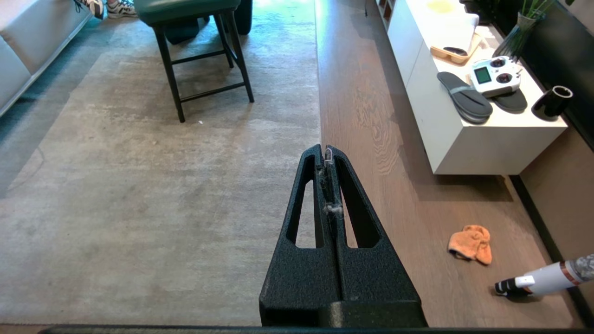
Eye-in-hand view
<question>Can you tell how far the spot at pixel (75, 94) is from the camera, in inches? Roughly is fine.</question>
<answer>~70 in</answer>
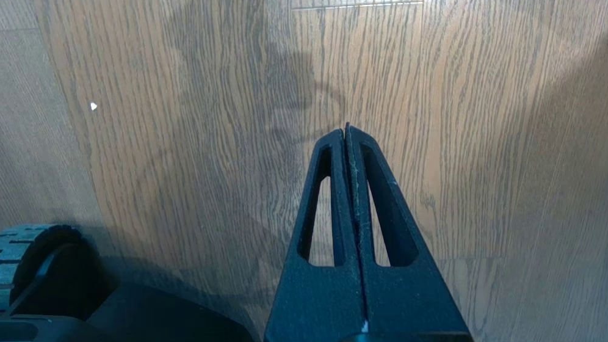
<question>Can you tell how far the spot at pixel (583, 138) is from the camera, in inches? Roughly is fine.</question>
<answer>~17 in</answer>
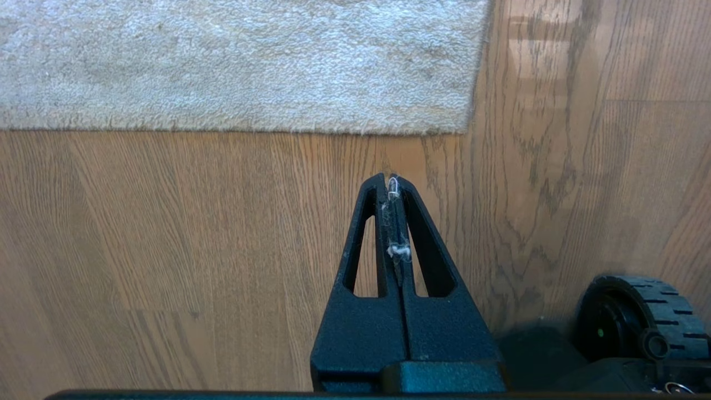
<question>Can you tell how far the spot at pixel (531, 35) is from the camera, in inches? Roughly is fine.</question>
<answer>~15 in</answer>
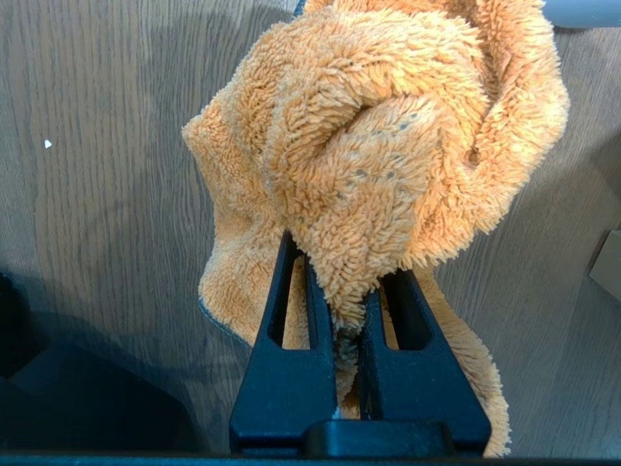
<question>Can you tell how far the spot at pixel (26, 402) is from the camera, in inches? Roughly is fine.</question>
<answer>~12 in</answer>
